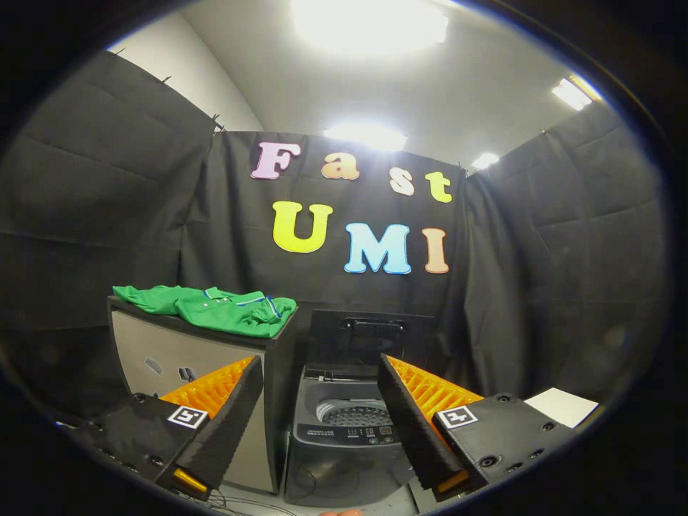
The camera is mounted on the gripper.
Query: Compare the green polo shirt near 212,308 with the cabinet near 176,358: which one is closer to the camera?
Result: The cabinet.
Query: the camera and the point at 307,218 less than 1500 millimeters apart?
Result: Yes.
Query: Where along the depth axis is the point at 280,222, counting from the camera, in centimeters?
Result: 114.2 centimeters.
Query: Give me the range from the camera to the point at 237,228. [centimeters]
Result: 105.0 centimeters.
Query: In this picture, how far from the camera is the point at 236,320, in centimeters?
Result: 34.4 centimeters.
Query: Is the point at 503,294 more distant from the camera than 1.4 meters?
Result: No.
